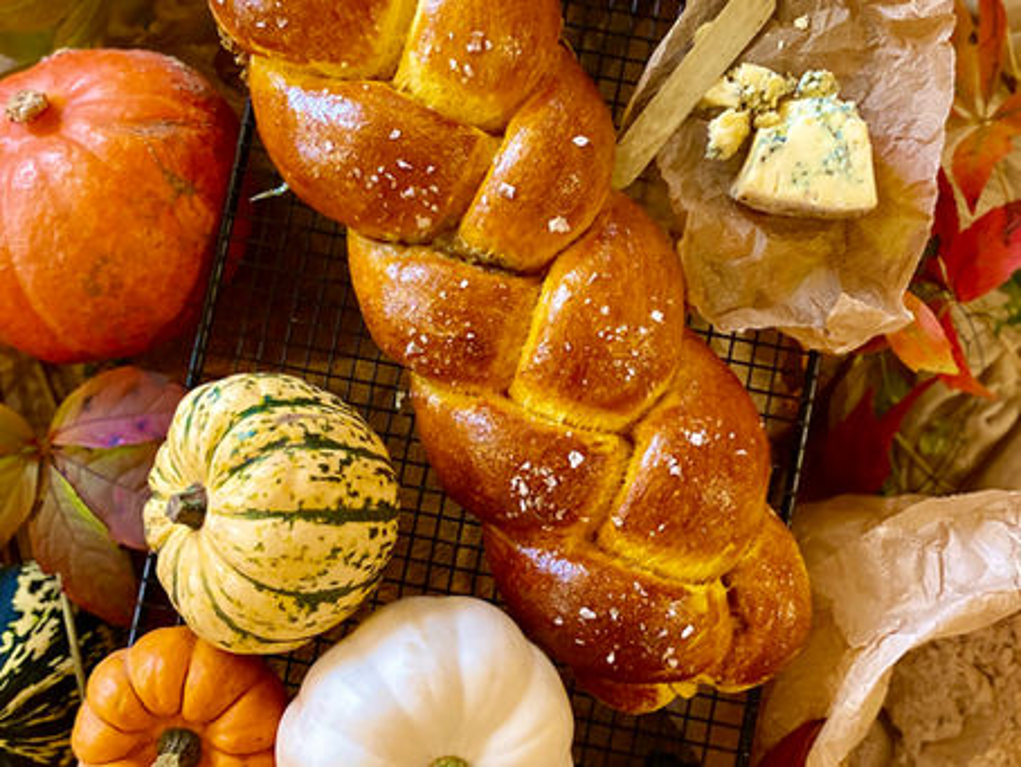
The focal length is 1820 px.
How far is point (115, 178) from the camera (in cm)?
76.0
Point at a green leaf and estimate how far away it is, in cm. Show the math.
Location: (82, 554)
Edge pixels: (43, 475), (127, 624)
Apparent size = √((127 − 43)² + (624 − 475)²) = 171 px
Physical size ≈ 7.2 cm
Distance from the camera = focal length × physical size / apparent size = 1820 × 7.2 / 171 = 76.6 cm
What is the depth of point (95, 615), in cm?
79.0
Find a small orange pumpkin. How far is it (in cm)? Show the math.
Location: (178, 707)
Edge pixels: (79, 709), (284, 702)
Apparent size = √((284 − 79)² + (709 − 702)²) = 205 px
Physical size ≈ 8.0 cm
Distance from the camera = focal length × physical size / apparent size = 1820 × 8.0 / 205 = 71.0 cm
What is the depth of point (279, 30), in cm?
68.1
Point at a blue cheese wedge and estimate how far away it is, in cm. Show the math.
Location: (810, 163)
Edge pixels: (732, 190), (871, 142)
Apparent size = √((871 − 732)² + (190 − 142)²) = 147 px
Physical size ≈ 5.7 cm
Distance from the camera = focal length × physical size / apparent size = 1820 × 5.7 / 147 = 70.6 cm
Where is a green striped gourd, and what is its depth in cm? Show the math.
Location: (268, 511)
Edge pixels: (261, 653), (275, 374)
Apparent size = √((275 − 261)² + (653 − 374)²) = 279 px
Physical size ≈ 10.6 cm
Distance from the camera = focal length × physical size / apparent size = 1820 × 10.6 / 279 = 69.1 cm
